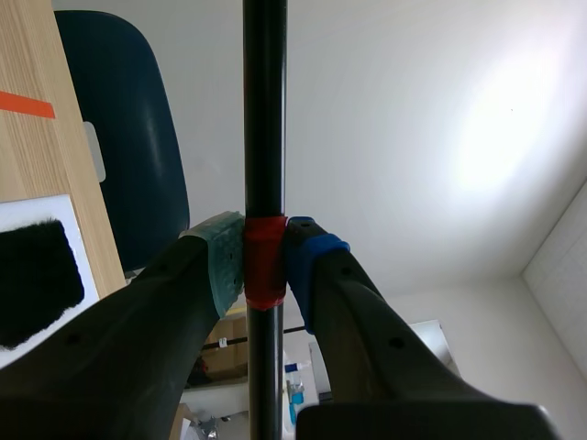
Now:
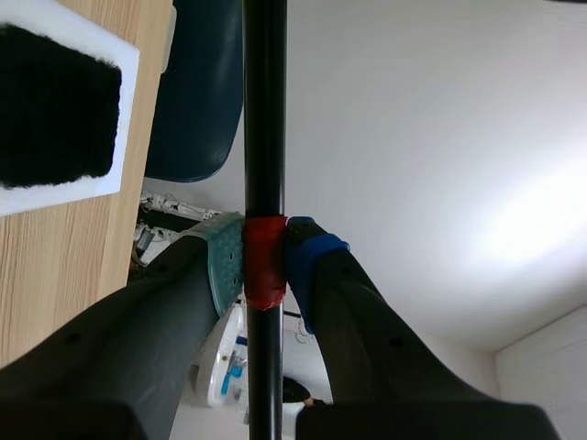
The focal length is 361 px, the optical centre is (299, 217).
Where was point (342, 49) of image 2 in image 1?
hidden
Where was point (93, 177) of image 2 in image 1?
[73, 306]
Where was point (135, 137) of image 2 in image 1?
[101, 247]
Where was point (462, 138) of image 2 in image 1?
[394, 104]
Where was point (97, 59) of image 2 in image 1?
[38, 223]
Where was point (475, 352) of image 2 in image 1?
[503, 281]
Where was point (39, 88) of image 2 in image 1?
[5, 270]
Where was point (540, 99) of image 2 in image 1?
[442, 43]
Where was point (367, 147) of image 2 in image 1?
[316, 148]
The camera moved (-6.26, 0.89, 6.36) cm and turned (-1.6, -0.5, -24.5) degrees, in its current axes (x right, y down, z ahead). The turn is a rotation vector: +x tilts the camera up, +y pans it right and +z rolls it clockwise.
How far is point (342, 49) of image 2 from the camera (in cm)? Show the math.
In image 1: hidden, so can't triangulate
Depth by eye: about 116.0 cm
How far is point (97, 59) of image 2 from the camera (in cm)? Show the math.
In image 1: (38, 223)
Lens distortion: small
Without the rotation = (38, 223) rotated by (1.6, 0.5, 24.5) degrees = (65, 105)
Disparity in y = 105 - 59 = 46 px
Pixels from centre = 105 - 217 = -112 px
Depth = (focal length * move down - pixels from centre * move ahead) / disparity = (361 * 0.89 - (-112) * 6.36) / 46 = (321.29 - (-712.32)) / 46 = 1033.61 / 46 = 22.5 cm
